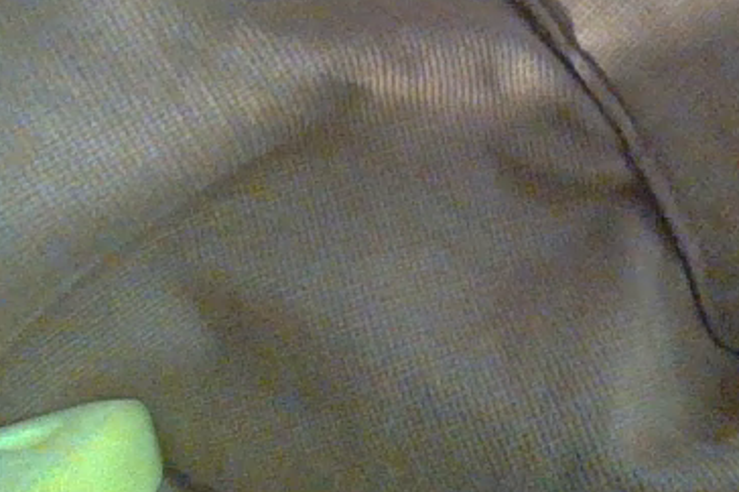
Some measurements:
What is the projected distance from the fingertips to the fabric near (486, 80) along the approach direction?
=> About 0.027 meters along the axis.
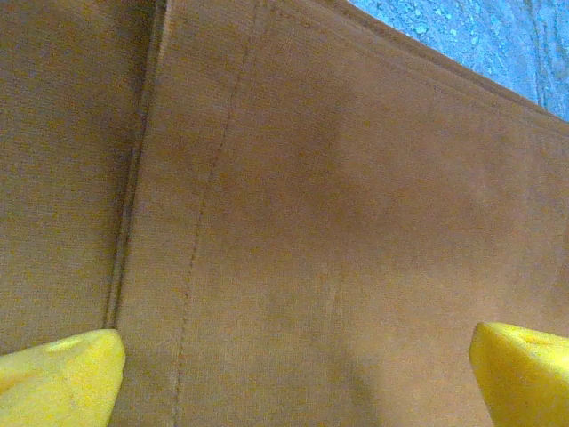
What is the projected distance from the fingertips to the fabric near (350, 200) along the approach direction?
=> About 0.052 meters along the axis.
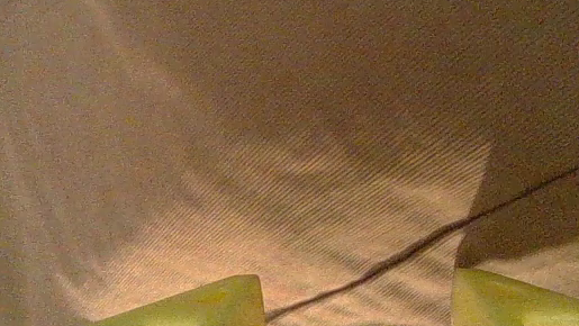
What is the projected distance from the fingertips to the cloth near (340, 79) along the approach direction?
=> About 0.021 meters along the axis.
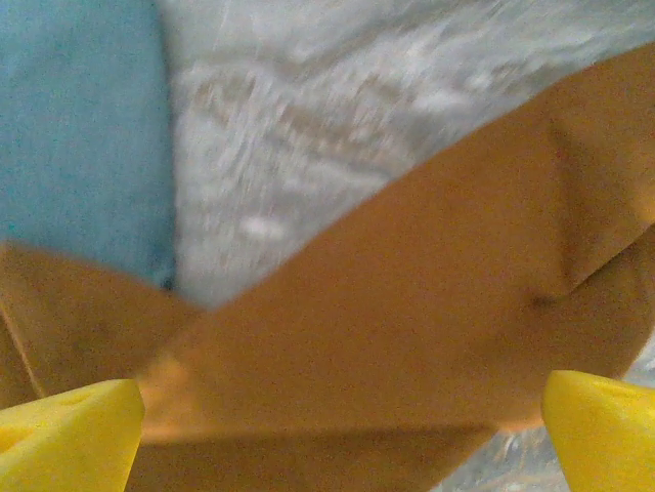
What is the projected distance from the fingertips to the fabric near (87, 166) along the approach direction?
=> About 0.199 meters along the axis.
